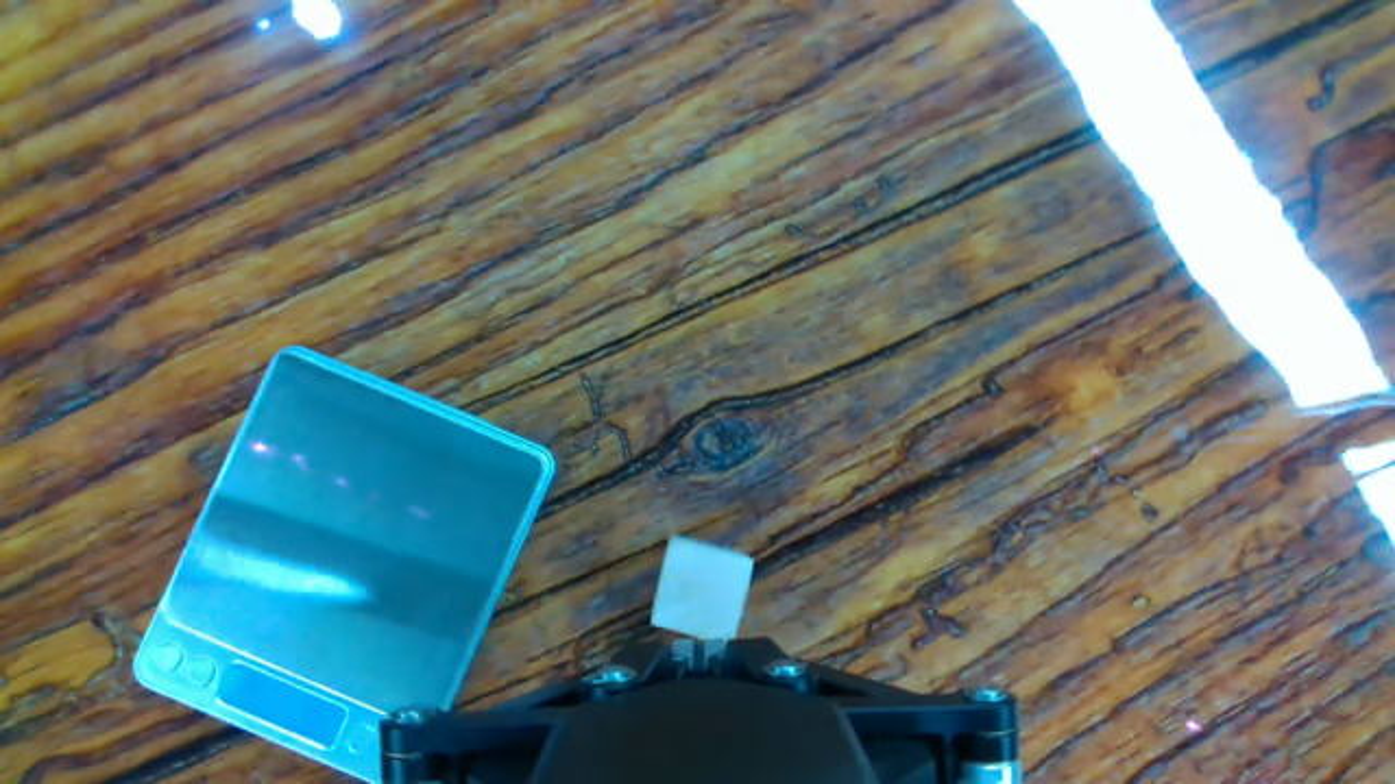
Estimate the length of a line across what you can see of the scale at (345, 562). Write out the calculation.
Physical size ≈ 12.1 cm
Edge pixels: (268, 738), (419, 395)
Size in pixels = √((419 - 268)² + (738 - 395)²) = 375 px
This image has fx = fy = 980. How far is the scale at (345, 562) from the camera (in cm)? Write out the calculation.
Depth = focal length × physical size / size in pixels = 980 × 12.1 / 375 = 31.6 cm
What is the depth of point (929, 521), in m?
0.34
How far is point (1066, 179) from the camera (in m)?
0.34
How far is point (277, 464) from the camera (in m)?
0.32
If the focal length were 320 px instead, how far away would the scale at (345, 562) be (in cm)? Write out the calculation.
Depth = focal length × physical size / size in pixels = 320 × 12.1 / 375 = 10.3 cm
